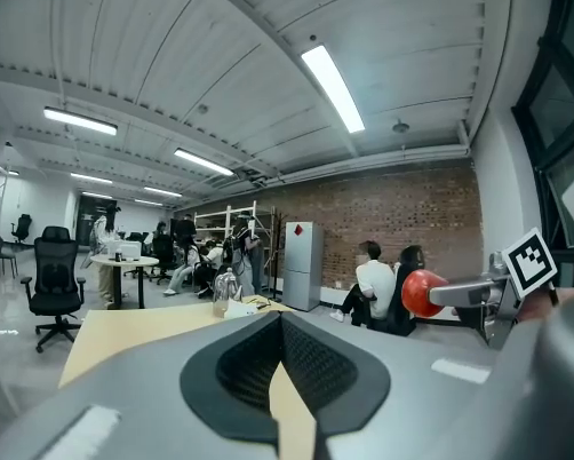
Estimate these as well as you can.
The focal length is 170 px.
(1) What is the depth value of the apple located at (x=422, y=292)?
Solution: 212 mm from the camera.
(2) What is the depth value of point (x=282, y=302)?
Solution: 2897 mm from the camera.
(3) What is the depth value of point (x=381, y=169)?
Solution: 2697 mm from the camera.
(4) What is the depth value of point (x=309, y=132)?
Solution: 2467 mm from the camera.
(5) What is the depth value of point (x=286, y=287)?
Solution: 2889 mm from the camera.
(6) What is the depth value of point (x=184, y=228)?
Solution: 3440 mm from the camera.
